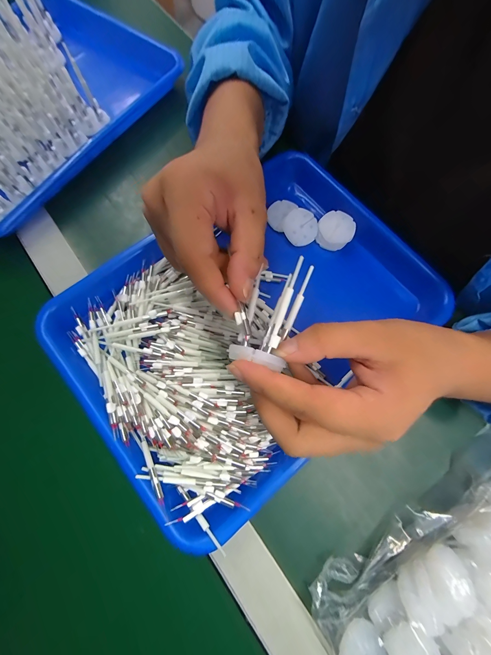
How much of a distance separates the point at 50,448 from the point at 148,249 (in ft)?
2.247

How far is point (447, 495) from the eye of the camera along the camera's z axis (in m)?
0.230

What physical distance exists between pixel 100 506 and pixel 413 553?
28.15 inches

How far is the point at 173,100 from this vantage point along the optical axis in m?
0.340

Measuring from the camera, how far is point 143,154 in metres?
0.331

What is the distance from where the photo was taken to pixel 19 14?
0.342 metres

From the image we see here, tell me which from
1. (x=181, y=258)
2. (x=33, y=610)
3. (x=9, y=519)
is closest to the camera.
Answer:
(x=181, y=258)

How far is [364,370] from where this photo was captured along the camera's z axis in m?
0.158

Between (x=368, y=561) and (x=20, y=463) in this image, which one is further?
(x=20, y=463)

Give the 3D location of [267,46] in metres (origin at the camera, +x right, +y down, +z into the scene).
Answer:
(0.020, -0.255, 0.237)

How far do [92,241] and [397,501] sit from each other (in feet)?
1.286

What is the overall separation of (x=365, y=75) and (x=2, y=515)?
0.952 metres

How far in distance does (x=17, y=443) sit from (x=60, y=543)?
0.816 feet

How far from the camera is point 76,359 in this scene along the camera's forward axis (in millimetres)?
239

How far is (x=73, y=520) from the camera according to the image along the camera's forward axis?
62.2 cm

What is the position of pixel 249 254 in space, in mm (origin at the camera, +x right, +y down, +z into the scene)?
(2, -46, 165)

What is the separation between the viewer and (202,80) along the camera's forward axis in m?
0.226

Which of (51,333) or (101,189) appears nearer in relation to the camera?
(51,333)

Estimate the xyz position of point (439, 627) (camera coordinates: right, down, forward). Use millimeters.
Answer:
(133, 206, 179)

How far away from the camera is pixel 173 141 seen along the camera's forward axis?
0.338 meters

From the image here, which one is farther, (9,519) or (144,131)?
(9,519)

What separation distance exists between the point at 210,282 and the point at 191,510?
0.171 m

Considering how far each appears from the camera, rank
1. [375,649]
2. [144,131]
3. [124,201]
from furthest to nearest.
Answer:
[144,131] → [124,201] → [375,649]
